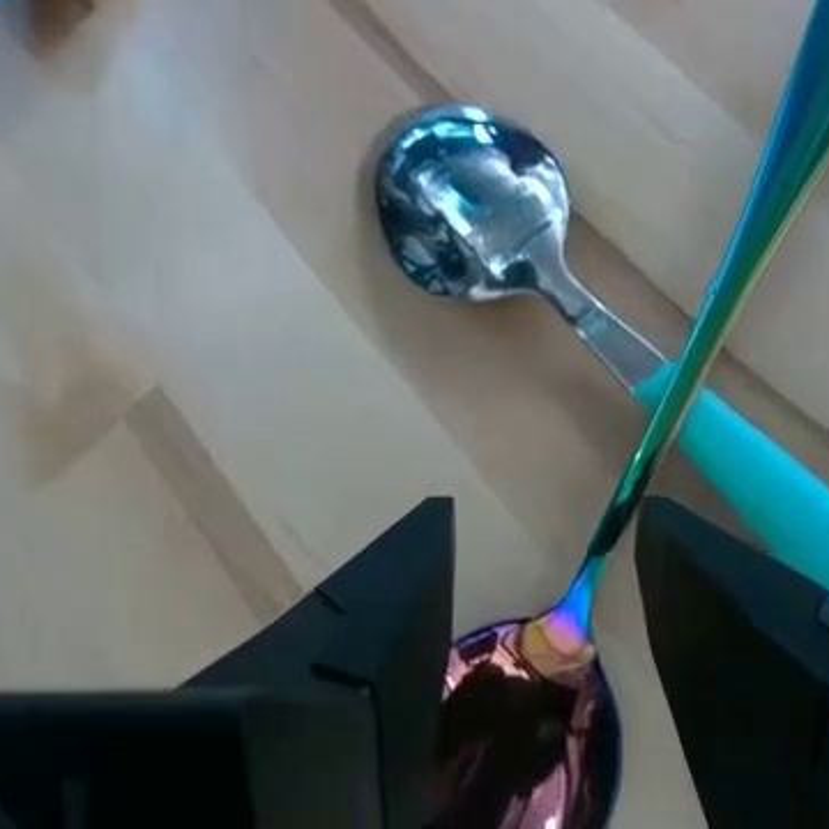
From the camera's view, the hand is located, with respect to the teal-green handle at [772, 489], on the left.
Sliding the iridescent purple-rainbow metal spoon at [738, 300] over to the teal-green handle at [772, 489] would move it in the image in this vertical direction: down.
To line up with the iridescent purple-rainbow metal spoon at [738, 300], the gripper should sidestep right.
